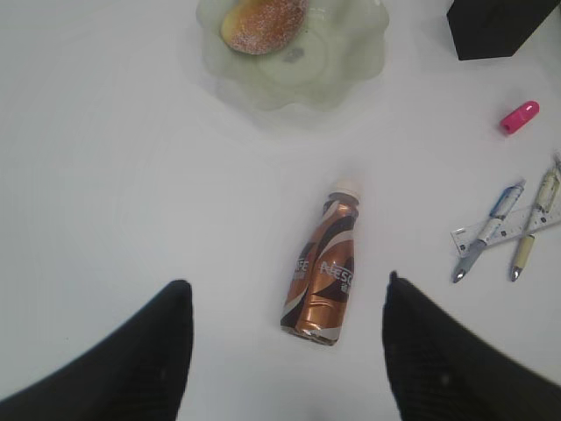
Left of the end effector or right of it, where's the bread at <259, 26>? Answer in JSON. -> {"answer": "left"}
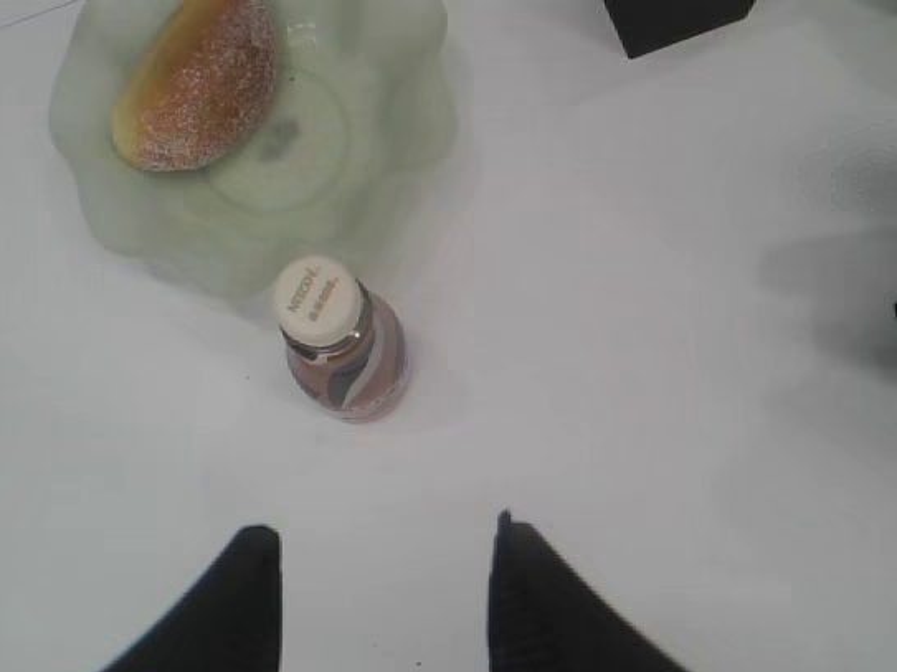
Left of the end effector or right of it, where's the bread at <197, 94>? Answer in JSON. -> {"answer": "left"}
